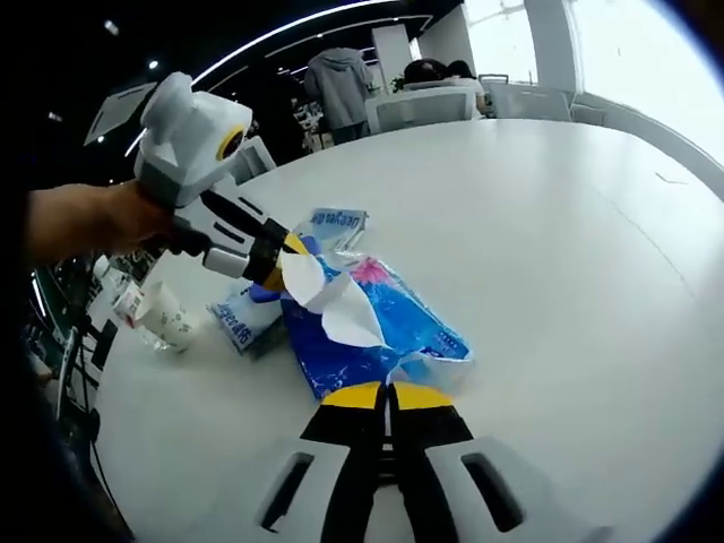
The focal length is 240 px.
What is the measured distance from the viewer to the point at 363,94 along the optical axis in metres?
1.440

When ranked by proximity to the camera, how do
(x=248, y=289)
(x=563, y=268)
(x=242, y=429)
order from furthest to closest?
(x=248, y=289) → (x=563, y=268) → (x=242, y=429)

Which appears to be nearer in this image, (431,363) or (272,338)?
(431,363)

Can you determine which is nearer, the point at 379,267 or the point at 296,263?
the point at 296,263

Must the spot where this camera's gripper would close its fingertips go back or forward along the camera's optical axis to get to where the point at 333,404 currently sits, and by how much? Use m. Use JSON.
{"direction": "back", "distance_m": 0.043}

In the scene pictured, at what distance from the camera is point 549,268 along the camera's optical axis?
0.203 m

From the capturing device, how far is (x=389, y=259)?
269 mm

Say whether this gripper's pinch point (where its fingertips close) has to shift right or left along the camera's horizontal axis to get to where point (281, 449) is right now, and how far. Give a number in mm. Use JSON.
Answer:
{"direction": "left", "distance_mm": 41}

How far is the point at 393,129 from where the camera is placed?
0.811 metres

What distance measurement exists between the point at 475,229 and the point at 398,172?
24.8 cm

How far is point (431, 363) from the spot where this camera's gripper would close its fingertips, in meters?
0.036

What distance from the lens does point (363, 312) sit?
0.148 m

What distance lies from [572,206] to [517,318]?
233 mm

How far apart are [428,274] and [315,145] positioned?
2.755m

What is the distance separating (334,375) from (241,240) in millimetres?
117

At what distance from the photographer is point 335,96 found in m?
1.375

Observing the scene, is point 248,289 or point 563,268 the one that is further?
point 248,289

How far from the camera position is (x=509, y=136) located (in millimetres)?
534

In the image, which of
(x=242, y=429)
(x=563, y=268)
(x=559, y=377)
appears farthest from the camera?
(x=563, y=268)

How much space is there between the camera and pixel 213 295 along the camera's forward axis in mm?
315

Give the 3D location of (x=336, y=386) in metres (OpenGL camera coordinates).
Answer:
(-0.032, -0.079, -0.159)

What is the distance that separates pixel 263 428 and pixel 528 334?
238 millimetres

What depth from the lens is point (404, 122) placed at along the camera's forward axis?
2.599ft

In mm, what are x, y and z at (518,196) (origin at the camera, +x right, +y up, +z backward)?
(206, 120, -304)

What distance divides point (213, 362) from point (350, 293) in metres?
0.213

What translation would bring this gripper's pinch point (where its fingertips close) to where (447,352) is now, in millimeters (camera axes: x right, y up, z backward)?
(36, 1, -35)

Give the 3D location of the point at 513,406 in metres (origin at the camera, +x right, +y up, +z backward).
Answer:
(0.092, -0.091, -0.132)
